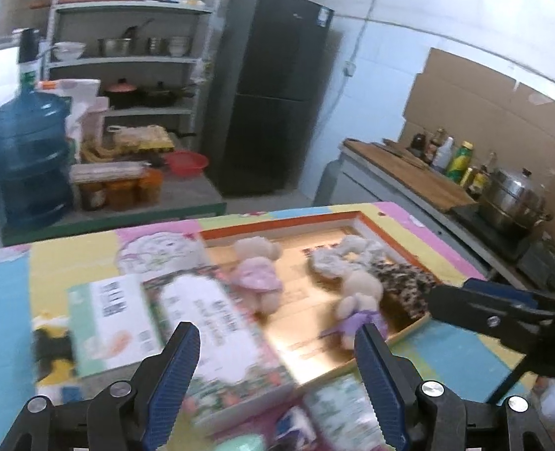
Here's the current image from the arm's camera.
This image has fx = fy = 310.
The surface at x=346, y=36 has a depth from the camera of 73.9 inches.
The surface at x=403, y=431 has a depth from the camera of 2.4 inches.
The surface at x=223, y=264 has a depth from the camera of 14.8 inches.
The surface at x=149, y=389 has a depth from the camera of 2.8 inches.
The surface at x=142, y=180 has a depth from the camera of 36.2 inches.
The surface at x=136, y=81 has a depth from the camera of 70.3 inches.
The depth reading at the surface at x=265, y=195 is 93.1 inches.
